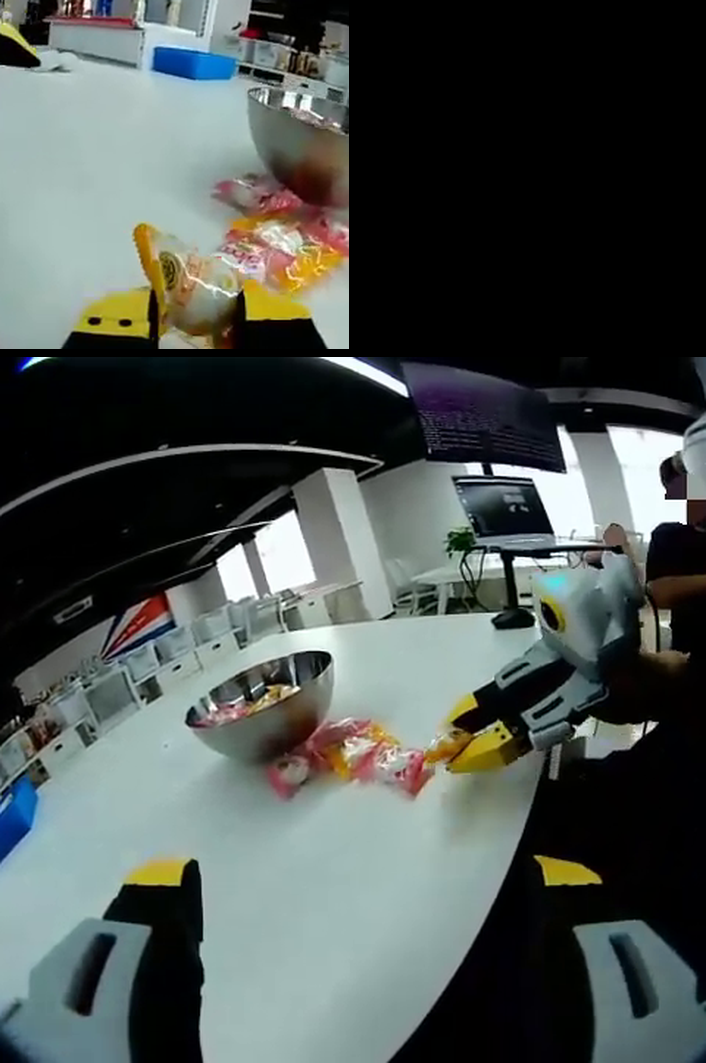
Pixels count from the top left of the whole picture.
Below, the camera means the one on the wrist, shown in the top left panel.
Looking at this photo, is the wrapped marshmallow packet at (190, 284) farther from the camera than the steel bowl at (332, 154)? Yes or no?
No
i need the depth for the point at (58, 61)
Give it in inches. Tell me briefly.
The point at (58, 61) sits 31.1 in from the camera.
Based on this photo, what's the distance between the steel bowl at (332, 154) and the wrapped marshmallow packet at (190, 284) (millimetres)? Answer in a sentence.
The direct distance between the steel bowl at (332, 154) and the wrapped marshmallow packet at (190, 284) works out to 158 mm.
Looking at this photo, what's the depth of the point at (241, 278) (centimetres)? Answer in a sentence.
The distance between the lens and the point at (241, 278) is 11.2 cm.
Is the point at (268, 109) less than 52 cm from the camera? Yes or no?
Yes
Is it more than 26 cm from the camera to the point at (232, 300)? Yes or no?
No
